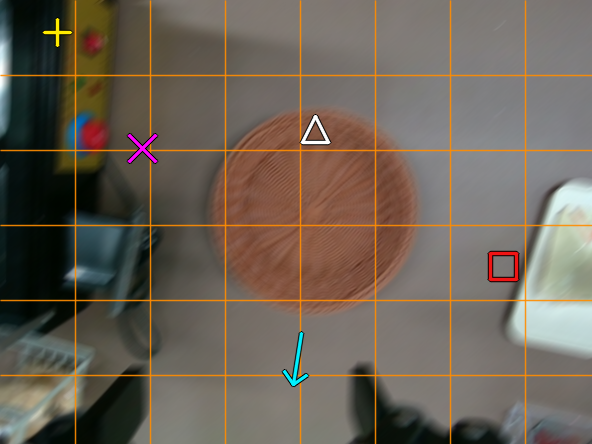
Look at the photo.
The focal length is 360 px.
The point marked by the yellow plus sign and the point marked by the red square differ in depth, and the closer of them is the point marked by the yellow plus sign.
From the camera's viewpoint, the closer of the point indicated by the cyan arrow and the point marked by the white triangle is the point marked by the white triangle.
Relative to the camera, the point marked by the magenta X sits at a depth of 55.0 cm.
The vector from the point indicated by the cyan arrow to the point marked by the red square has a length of 39.6 cm.
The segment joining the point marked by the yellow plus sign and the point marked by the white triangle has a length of 32.7 cm.
